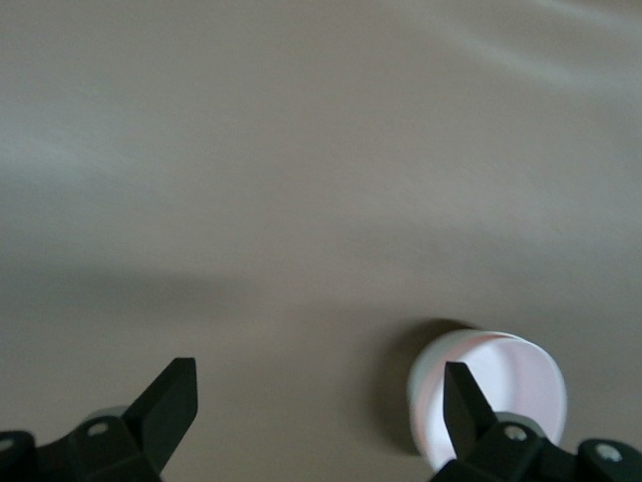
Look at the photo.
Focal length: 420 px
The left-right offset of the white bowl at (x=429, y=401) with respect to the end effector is 0.068 metres right.
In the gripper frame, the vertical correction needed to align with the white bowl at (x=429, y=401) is 0.070 metres down.
